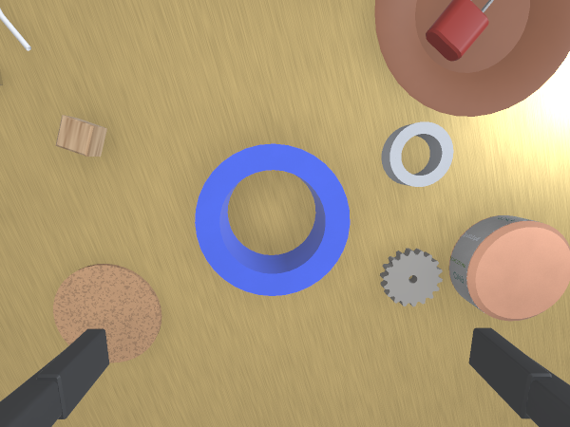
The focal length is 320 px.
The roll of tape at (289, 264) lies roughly 16.1 centimeters from the fingertips.
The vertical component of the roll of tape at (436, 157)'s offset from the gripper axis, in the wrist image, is 5.4 centimeters up.
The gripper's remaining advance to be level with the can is 15.9 centimeters.
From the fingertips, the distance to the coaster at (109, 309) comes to 25.1 centimeters.
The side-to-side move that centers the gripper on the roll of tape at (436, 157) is 12.7 centimeters right.
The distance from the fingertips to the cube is 23.2 centimeters.
